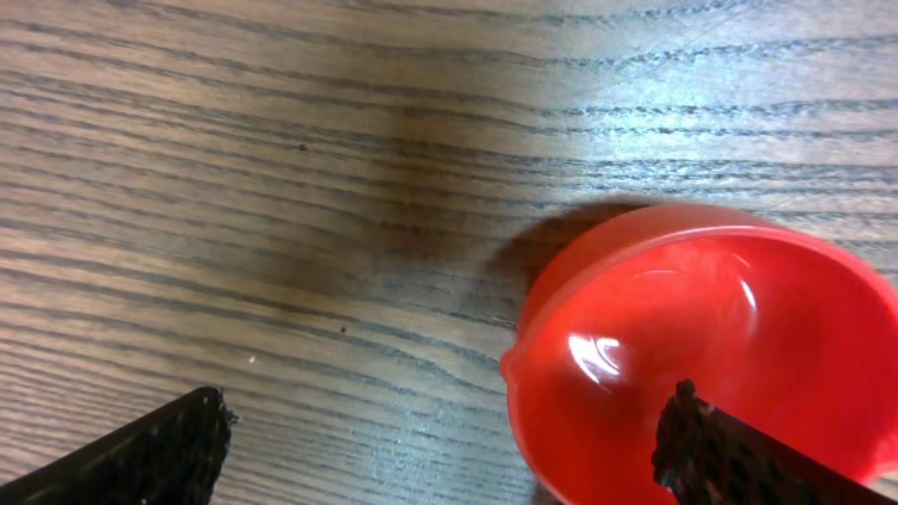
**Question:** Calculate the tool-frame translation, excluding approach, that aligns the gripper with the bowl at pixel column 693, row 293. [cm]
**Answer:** Right: 5.3 cm and up: 2.1 cm.

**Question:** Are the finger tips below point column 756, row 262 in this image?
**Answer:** Yes.

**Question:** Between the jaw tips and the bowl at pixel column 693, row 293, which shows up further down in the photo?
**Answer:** The jaw tips.

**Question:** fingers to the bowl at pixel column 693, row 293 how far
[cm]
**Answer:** 5.9 cm.

